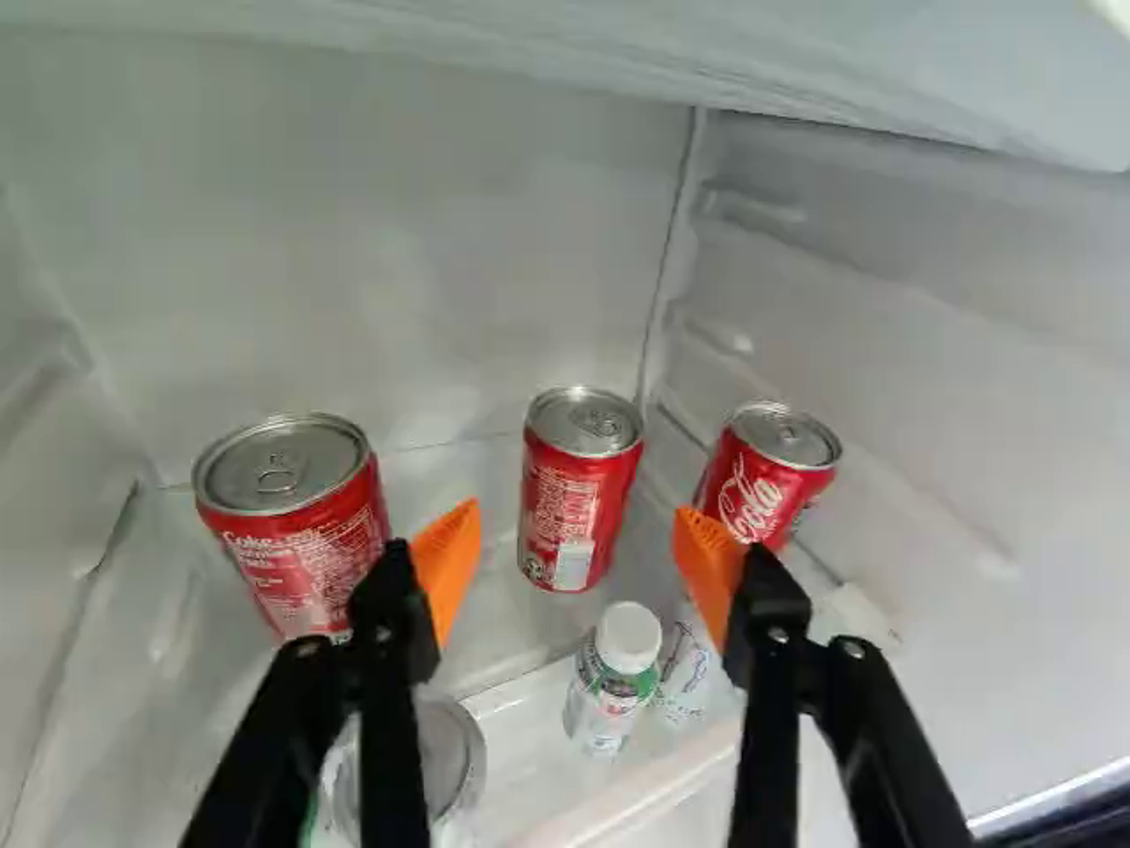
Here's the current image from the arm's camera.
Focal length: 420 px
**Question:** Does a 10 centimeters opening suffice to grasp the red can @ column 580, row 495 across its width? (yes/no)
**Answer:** Yes

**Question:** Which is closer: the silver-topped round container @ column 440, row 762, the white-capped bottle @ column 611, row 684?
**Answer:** The silver-topped round container

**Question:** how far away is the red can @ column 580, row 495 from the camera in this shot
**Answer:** 18.9 centimeters

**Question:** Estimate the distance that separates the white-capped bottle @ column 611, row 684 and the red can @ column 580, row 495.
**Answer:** 14.3 centimeters

